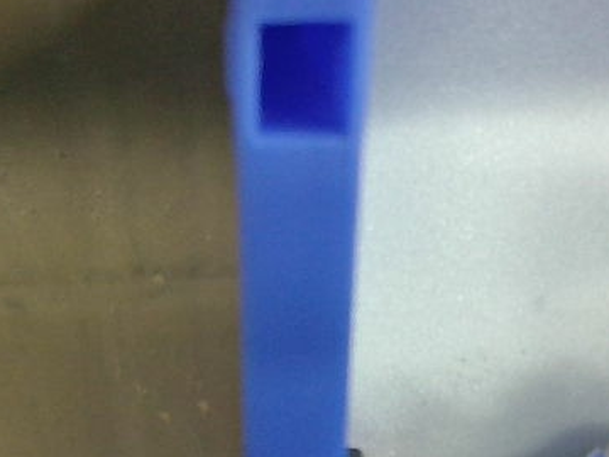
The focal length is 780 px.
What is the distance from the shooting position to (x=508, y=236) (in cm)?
20.7

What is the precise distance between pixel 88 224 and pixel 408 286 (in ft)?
0.343

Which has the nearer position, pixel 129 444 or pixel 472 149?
pixel 472 149

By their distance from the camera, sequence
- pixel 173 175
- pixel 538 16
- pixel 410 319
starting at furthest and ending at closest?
pixel 173 175 > pixel 410 319 > pixel 538 16

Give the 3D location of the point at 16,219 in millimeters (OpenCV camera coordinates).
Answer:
(-93, -3, 245)

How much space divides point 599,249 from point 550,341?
2.8 cm

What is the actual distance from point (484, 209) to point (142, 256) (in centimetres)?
11.0

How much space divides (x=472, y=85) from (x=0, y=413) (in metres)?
0.195

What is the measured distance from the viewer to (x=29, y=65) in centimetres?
22.8

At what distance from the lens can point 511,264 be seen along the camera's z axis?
0.210 meters

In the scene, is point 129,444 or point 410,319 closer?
point 410,319

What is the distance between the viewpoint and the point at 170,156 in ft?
0.792

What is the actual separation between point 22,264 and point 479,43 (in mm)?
157

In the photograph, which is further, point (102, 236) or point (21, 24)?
point (102, 236)

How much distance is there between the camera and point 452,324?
216 millimetres

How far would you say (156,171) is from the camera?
24.3cm

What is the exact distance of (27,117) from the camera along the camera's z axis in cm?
23.4

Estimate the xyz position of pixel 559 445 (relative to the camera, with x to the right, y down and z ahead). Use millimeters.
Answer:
(74, 63, 234)

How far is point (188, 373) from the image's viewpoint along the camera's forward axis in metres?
0.268

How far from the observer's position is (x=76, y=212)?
245 millimetres

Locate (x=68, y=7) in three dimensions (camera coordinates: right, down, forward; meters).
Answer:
(-0.069, -0.064, 0.224)

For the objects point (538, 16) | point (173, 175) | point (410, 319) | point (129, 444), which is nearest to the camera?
point (538, 16)
